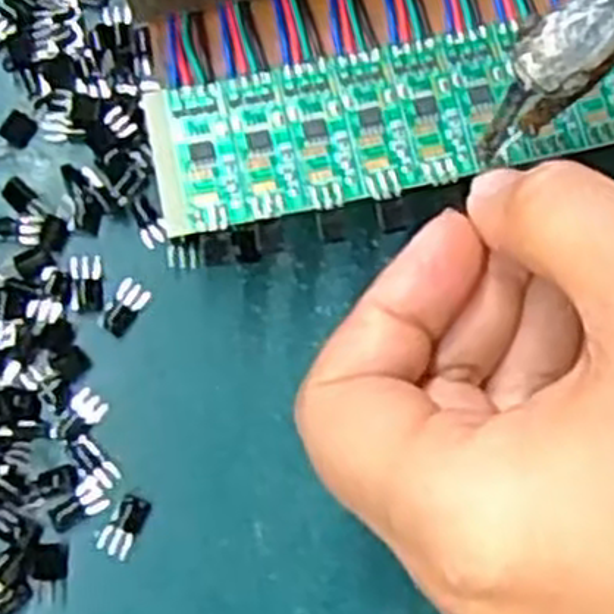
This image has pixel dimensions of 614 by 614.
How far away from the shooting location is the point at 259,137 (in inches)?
8.69

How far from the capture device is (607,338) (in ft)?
0.547

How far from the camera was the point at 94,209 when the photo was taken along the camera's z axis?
9.25 inches

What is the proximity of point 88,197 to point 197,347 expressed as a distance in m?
0.041

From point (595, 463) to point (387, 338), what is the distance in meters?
0.053

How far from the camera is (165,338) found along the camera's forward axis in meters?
0.232

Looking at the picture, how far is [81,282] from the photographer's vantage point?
0.763ft

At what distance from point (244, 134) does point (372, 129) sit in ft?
0.088

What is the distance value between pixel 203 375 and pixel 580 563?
10.1 centimetres

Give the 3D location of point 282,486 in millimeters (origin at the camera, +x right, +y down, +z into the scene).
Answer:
(-5, 36, 228)

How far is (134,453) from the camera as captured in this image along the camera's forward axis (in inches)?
9.00

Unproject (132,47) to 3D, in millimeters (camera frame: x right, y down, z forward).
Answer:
(-40, -59, 239)

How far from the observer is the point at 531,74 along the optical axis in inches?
7.40

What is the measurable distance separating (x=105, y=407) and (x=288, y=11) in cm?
9.4

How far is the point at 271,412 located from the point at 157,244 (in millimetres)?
44

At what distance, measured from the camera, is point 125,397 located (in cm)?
23.0

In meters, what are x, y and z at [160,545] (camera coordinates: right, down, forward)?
(-0.030, 0.048, 0.226)

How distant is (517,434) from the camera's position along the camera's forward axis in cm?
16.2
